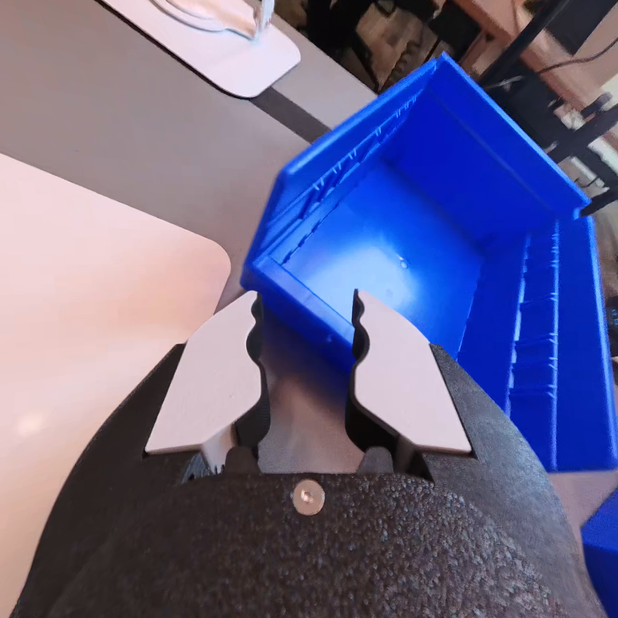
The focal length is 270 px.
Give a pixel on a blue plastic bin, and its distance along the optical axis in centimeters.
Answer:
(434, 230), 31.7 centimeters

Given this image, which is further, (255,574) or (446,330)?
(446,330)

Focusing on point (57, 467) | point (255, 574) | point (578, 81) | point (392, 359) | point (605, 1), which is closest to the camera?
point (255, 574)

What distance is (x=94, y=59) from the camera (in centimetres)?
21.6

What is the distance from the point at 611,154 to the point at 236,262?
215.1cm

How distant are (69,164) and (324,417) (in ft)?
0.795

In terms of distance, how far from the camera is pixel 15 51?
19.1 cm

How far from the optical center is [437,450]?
0.061 m

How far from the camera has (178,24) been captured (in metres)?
0.267

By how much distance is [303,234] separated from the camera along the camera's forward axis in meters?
0.210

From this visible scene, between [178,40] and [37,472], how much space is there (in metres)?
0.363

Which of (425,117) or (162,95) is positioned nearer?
(162,95)

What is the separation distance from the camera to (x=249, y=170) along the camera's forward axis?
0.241 meters

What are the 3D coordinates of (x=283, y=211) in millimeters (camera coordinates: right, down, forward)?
(-12, -50, 136)

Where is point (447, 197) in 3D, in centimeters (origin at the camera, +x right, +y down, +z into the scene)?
(17.3, -14.0, 33.0)

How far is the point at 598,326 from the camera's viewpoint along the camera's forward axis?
0.622 feet

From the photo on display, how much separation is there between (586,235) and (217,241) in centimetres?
33.8

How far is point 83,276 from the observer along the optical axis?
156 millimetres
